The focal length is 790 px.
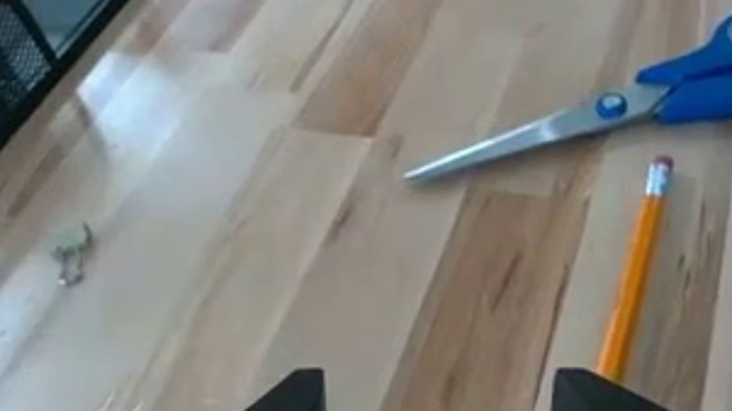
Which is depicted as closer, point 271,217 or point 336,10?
point 271,217

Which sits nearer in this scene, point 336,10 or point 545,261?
point 545,261

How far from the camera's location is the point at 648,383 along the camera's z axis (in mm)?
220

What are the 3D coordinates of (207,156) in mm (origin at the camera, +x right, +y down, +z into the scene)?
(-65, -19, 330)

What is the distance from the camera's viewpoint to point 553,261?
0.842 feet

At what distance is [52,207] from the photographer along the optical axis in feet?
1.076

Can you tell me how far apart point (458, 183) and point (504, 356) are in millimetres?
77

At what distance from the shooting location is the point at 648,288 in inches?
9.53

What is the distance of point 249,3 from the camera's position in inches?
15.90

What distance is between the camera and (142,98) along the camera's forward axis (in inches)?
14.49

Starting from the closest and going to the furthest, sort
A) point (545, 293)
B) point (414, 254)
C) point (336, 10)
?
point (545, 293) → point (414, 254) → point (336, 10)

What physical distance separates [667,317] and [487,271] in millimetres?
58

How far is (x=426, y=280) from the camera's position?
0.262 meters

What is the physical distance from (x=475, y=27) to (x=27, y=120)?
0.691 feet

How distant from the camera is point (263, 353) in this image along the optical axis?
0.256 m

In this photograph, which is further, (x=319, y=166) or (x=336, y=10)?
(x=336, y=10)

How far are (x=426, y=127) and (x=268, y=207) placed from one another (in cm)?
7.0

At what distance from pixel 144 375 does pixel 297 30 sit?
0.188 metres

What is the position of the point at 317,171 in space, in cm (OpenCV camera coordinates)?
(-1.9, -1.3, 31.0)

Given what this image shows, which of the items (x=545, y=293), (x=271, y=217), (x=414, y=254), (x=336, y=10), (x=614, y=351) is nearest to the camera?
(x=614, y=351)

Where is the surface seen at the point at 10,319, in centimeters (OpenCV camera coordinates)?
(-13.0, 4.2, 28.9)

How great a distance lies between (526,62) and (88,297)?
19.6 centimetres

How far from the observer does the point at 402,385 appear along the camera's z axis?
0.236 metres
